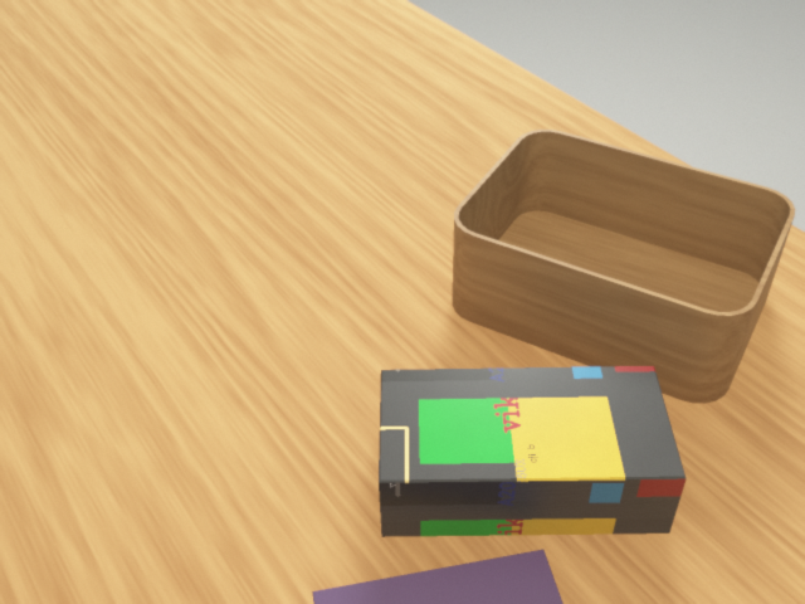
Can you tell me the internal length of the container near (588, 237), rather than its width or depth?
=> Approximately 0.15 meters
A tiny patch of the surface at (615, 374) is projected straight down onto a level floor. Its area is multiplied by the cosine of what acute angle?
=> Approximately 0 degrees
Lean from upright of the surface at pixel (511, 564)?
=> Approximately 90 degrees
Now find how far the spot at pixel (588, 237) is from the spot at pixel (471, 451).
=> Approximately 0.22 meters
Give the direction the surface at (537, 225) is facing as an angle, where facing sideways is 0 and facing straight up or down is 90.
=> Approximately 90 degrees
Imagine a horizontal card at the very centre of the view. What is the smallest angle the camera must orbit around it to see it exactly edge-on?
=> Approximately 42 degrees
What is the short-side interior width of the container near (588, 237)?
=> Approximately 0.11 meters
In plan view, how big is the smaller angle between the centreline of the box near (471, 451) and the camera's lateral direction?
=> Approximately 0 degrees
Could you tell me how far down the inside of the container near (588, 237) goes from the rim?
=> Approximately 0.06 meters
